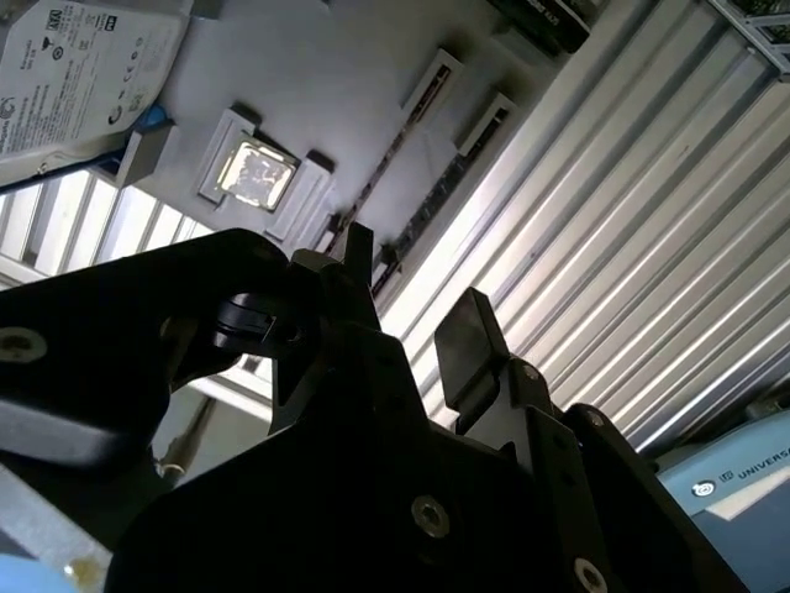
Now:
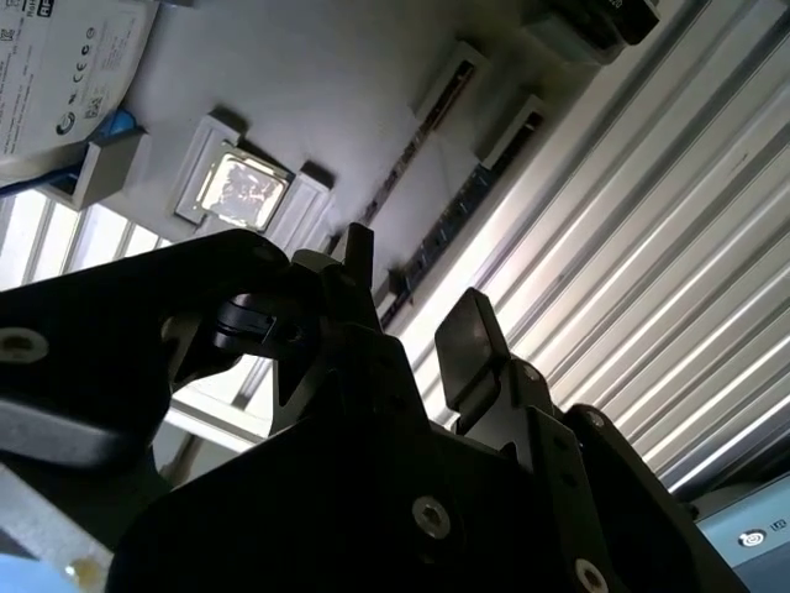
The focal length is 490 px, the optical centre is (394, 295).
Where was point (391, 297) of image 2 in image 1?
[383, 266]
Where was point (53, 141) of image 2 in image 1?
[105, 129]
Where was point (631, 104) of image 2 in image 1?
[587, 101]
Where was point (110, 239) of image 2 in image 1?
[141, 216]
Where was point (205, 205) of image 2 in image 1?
[224, 186]
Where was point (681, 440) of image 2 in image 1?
[644, 403]
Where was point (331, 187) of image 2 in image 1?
[332, 171]
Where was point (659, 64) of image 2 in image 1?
[610, 68]
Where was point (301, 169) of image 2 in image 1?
[307, 156]
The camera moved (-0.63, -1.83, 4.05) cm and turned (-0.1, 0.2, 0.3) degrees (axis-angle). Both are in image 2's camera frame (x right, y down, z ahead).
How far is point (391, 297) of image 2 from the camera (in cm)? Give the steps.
In image 1: (383, 266)
Lens distortion: small
Corrected for the turn = (383, 266) rotated by (0.1, -0.2, -0.3) degrees = (381, 265)
Parallax in y = 265 - 297 = -32 px
Pixels from centre = 265 - 295 = -30 px
Depth = (focal length * move down - pixels from centre * move ahead) / parallax = (490 * (-1.83) - (-30) * 4.05) / (-32) = (-896.7 - (-121.5)) / (-32) = -775.2 / (-32) = 24.2 cm
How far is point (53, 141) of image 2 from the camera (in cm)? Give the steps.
In image 1: (105, 129)
Lens distortion: small
Corrected for the turn = (105, 129) rotated by (0.1, -0.2, -0.3) degrees = (102, 129)
Parallax in x = 102 - 53 = 49 px
Pixels from centre = 102 - 394 = -292 px
Depth = (focal length * move right - pixels from centre * move ahead) / parallax = (490 * (-0.63) - (-292) * 4.05) / 49 = (-308.7 - (-1182.6)) / 49 = 873.9 / 49 = 17.8 cm
